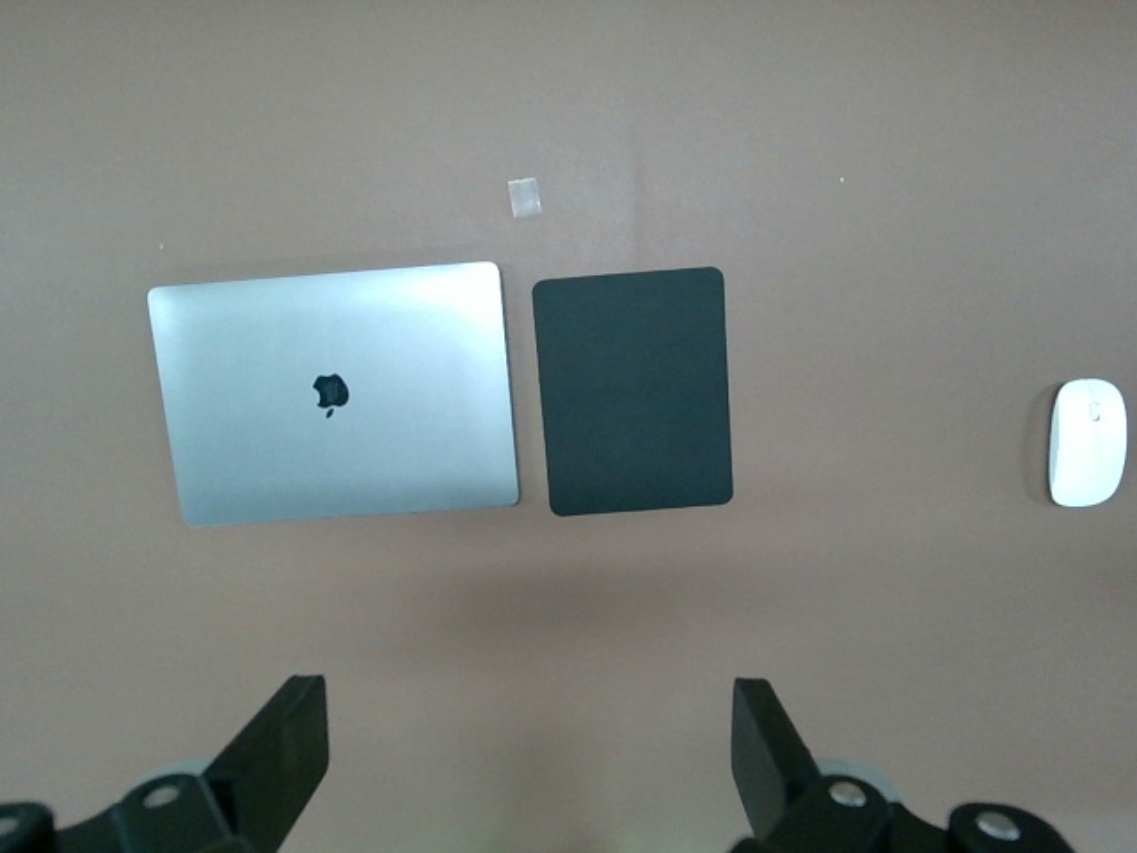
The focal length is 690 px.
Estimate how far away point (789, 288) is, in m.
0.58
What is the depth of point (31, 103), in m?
0.57
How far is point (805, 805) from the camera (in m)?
0.10
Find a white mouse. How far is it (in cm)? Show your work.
Location: (1088, 427)
Endpoints: (1088, 379), (1088, 505)
Size in the image = 505 - 379 = 126 px
Physical size ≈ 11.1 cm
Depth = focal length × physical size / size in the image = 690 × 11.1 / 126 = 60.8 cm
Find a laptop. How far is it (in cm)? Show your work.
Location: (329, 395)
Endpoints: (165, 409), (509, 382)
Size in the image = √((509 - 165)² + (409 - 382)²) = 345 px
Physical size ≈ 30.3 cm
Depth = focal length × physical size / size in the image = 690 × 30.3 / 345 = 60.6 cm
